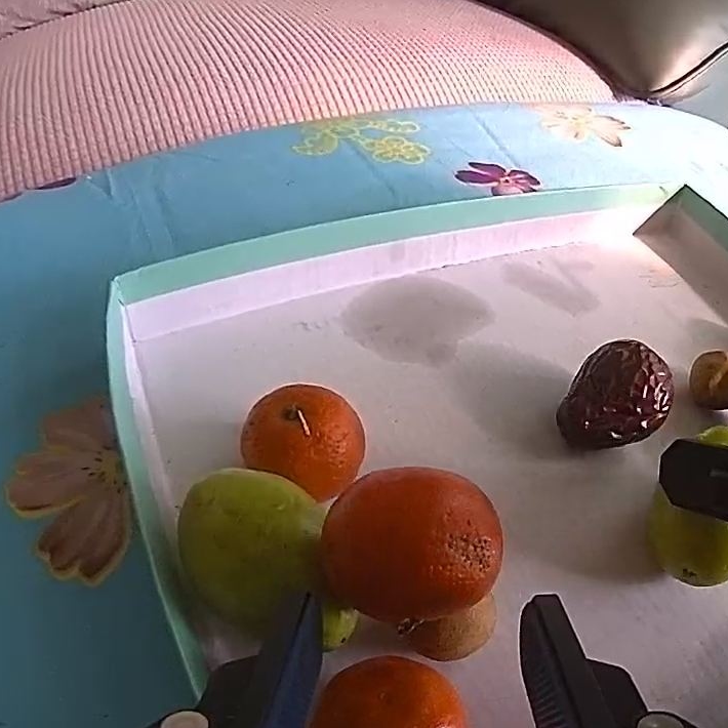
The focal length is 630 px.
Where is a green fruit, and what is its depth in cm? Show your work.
Location: (247, 532)
Edges: (198, 592), (300, 489)
Size in the image = √((300 − 198)² + (592 − 489)²) = 145 px
Actual size ≈ 3.6 cm
Depth = focal length × actual size / size in the image = 630 × 3.6 / 145 = 15.6 cm
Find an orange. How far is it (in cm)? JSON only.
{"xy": [390, 722], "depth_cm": 12.5}
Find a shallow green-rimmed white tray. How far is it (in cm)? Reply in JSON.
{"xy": [452, 319], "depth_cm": 24.9}
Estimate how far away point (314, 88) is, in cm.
39.3
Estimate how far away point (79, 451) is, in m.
0.193
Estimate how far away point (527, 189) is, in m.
0.326
